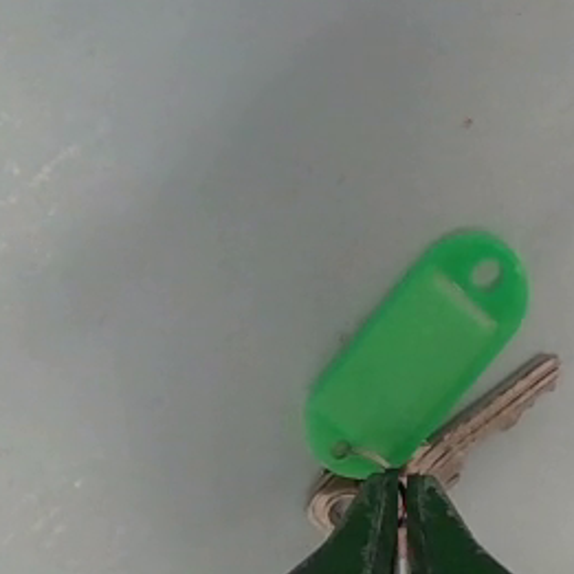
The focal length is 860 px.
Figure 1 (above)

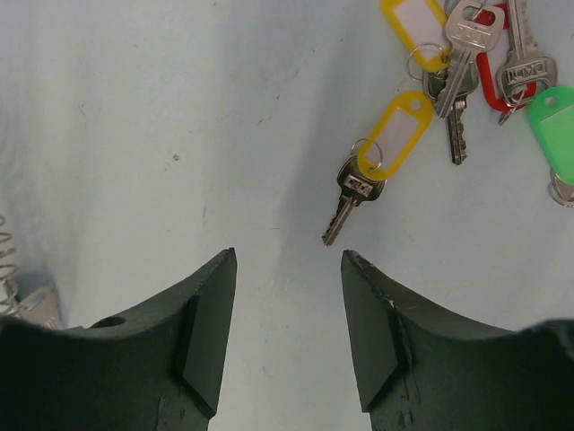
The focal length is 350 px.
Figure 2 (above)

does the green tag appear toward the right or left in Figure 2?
right
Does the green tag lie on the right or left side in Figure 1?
right
